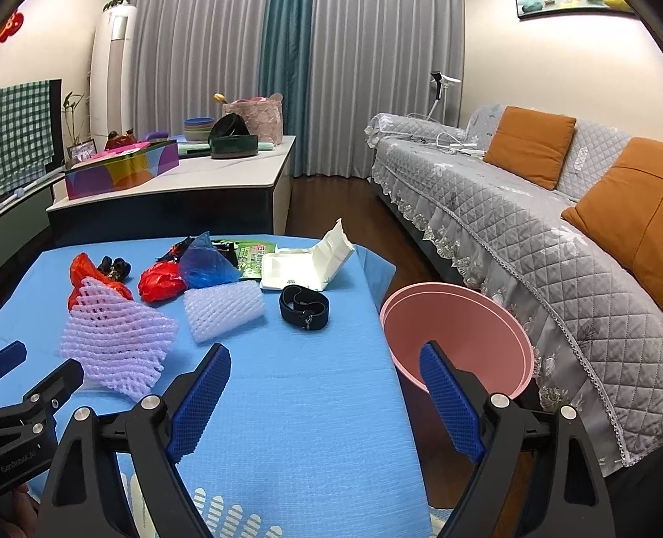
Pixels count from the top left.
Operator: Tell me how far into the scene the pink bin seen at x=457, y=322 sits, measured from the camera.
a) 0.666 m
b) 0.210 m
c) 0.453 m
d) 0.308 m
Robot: c
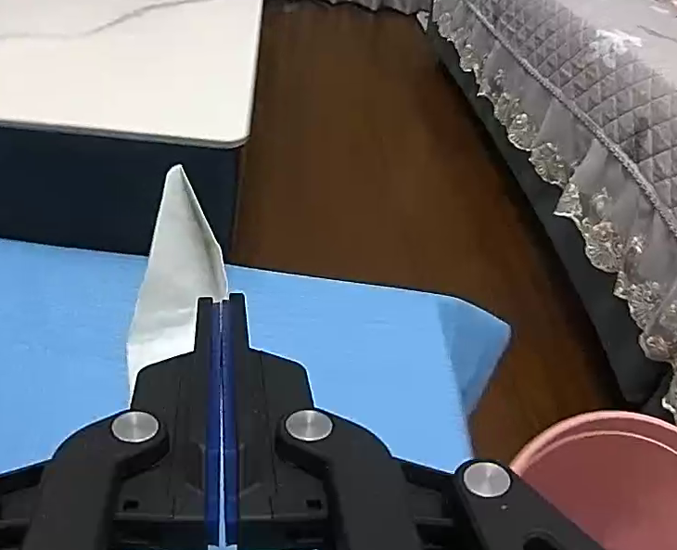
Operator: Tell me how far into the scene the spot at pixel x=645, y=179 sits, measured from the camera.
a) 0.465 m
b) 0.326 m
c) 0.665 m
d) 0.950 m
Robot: c
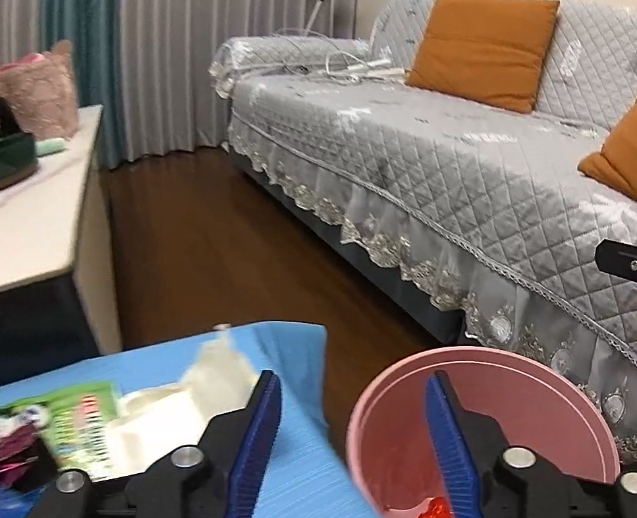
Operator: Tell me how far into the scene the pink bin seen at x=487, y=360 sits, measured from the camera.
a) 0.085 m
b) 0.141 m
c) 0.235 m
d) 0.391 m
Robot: d
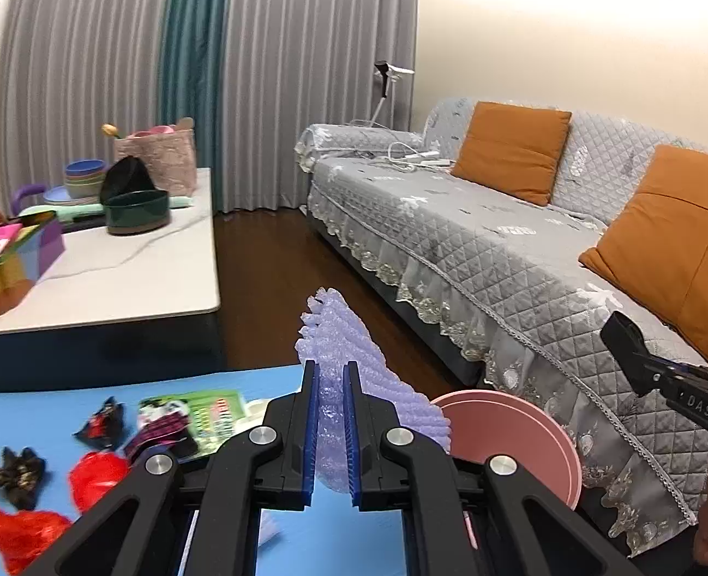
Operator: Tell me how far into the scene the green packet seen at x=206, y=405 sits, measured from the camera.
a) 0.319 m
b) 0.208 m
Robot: a
